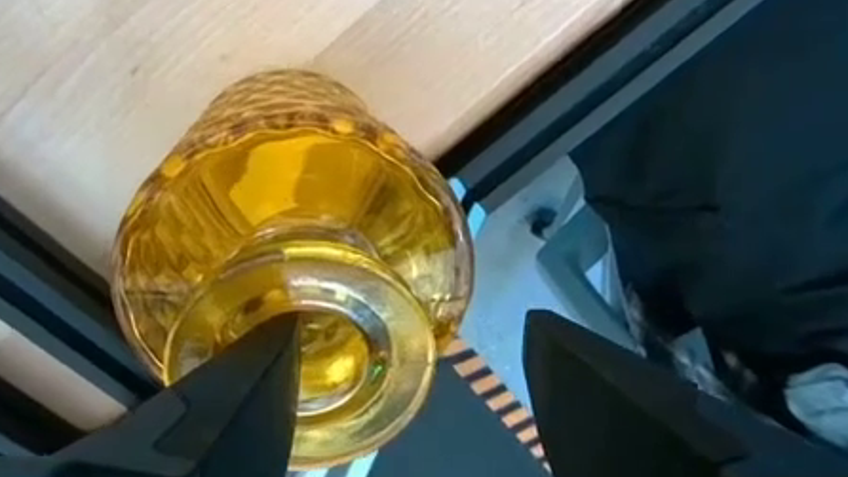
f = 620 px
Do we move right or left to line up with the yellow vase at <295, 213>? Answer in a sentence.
In the photo, the yellow vase at <295, 213> is found to the left of the gripper.
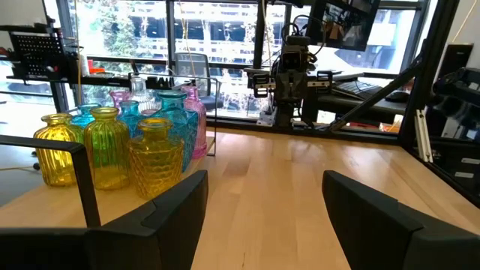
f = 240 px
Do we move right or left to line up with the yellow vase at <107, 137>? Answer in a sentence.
In the photo, the yellow vase at <107, 137> is found to the left of the gripper.
